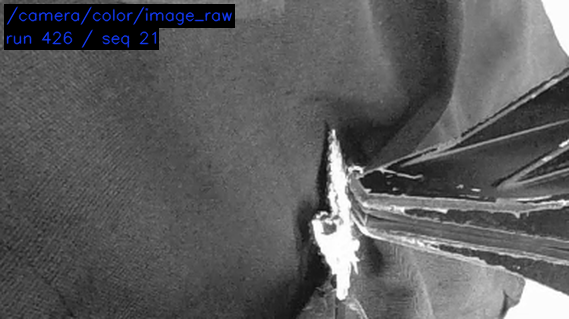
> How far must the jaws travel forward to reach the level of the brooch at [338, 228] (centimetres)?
Approx. 1.3cm.
